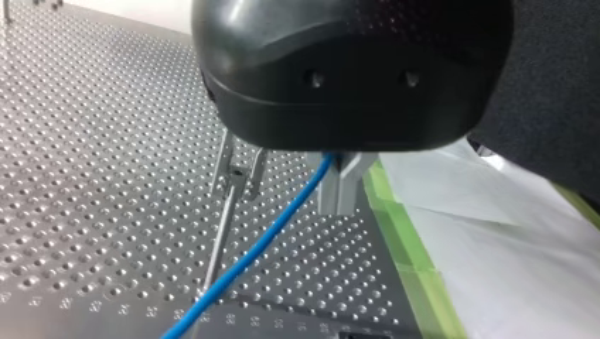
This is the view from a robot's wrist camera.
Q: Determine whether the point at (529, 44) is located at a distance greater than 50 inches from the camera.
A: No
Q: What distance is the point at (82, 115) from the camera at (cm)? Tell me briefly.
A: The distance from the camera to the point at (82, 115) is 51.7 centimeters.
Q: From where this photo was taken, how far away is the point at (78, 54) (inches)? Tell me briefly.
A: The camera is separated from the point at (78, 54) by 25.4 inches.
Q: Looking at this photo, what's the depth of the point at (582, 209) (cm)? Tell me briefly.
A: Looking through the camera, the point at (582, 209) is about 75.5 centimeters away.
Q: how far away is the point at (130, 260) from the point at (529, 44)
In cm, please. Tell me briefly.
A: The estimated distance from the point at (130, 260) to the point at (529, 44) is 79.2 centimeters.
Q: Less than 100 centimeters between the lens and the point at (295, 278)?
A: Yes
